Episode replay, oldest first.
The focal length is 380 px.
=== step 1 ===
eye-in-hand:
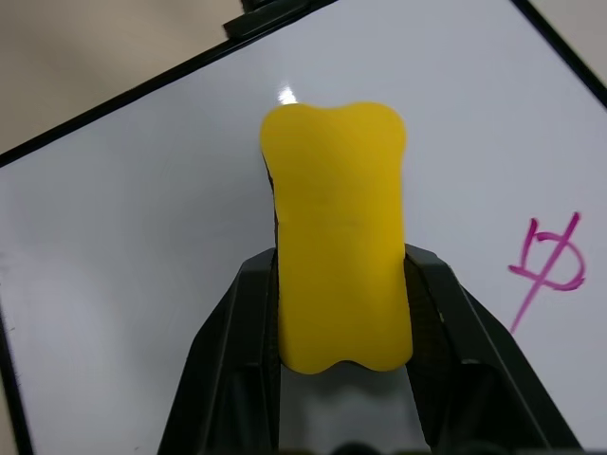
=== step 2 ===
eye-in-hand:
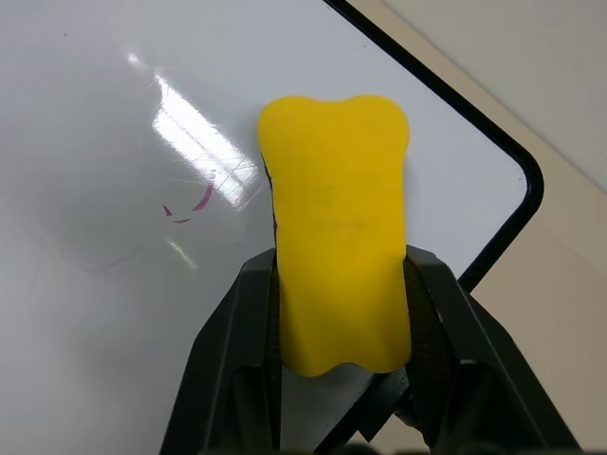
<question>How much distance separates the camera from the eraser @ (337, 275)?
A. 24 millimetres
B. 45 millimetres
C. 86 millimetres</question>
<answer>C. 86 millimetres</answer>
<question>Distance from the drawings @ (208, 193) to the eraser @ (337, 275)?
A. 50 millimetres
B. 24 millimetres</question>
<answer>A. 50 millimetres</answer>
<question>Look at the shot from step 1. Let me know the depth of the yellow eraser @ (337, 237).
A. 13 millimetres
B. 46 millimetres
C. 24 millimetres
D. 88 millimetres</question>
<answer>D. 88 millimetres</answer>
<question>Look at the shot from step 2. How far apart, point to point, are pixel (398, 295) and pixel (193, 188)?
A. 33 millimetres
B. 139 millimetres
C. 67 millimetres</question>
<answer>C. 67 millimetres</answer>
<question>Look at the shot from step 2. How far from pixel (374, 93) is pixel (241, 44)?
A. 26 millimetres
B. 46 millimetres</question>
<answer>B. 46 millimetres</answer>
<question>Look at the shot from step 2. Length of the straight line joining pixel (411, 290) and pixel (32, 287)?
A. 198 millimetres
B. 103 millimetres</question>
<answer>B. 103 millimetres</answer>
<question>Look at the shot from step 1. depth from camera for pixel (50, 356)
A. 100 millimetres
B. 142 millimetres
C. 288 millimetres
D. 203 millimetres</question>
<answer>A. 100 millimetres</answer>
